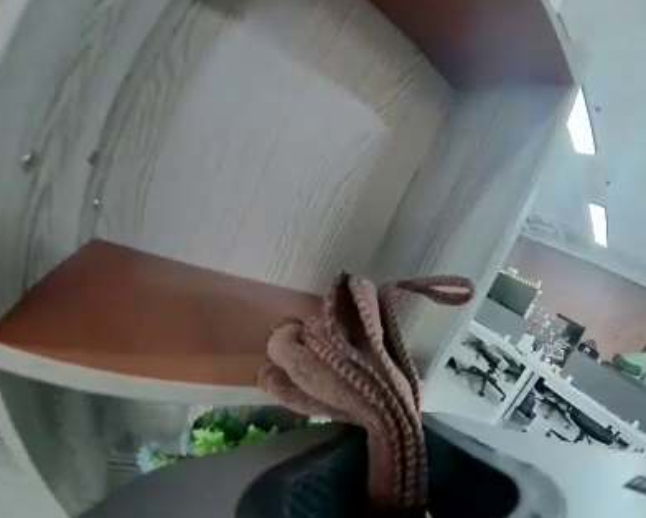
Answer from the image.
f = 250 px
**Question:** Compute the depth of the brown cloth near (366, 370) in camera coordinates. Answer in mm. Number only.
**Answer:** 82

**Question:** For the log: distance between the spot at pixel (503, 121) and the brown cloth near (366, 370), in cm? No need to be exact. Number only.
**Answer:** 23

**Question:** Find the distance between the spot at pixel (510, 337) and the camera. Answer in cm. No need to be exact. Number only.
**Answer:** 165

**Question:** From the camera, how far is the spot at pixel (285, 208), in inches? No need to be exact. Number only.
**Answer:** 9

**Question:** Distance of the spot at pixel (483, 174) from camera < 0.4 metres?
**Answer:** Yes.

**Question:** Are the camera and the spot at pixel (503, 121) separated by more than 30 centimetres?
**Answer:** No.

